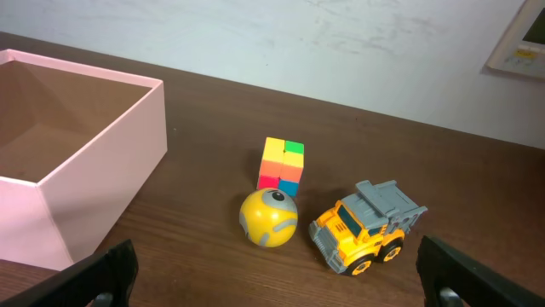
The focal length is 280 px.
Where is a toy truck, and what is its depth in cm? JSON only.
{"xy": [358, 233], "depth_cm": 25.0}
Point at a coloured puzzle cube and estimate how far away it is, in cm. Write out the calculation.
Position in the image: (281, 170)
Endpoints: (262, 163), (302, 171)
Span in the image = √((302 - 262)² + (171 - 163)²) = 41 px
Physical span ≈ 4.7 cm
Distance = focal length × physical span / span in the image = 280 × 4.7 / 41 = 32.1 cm
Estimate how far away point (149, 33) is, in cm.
59.2
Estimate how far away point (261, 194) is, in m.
0.265
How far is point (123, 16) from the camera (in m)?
0.579
